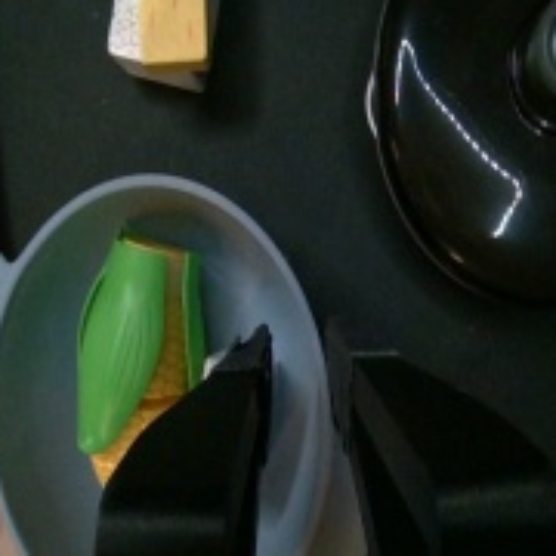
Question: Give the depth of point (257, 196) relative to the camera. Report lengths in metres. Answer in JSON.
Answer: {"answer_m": 0.21}

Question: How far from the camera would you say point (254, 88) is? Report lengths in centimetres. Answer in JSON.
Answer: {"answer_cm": 21}

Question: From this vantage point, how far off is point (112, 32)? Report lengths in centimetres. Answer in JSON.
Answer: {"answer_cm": 20}

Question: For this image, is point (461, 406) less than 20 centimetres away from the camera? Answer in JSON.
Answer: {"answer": true}

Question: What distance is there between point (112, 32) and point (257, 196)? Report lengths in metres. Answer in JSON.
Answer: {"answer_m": 0.08}

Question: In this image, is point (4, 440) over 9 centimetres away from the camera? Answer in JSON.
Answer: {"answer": true}

